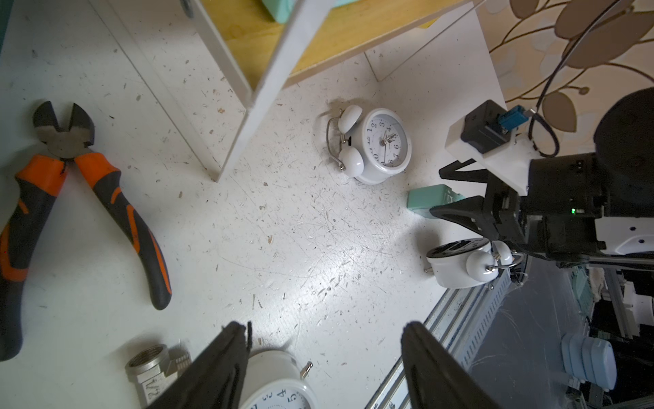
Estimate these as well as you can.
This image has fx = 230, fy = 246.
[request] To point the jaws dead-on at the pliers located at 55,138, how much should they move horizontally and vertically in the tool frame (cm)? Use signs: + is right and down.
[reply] -18.5, -5.5
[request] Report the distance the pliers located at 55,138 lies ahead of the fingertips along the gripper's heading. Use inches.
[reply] 3.8
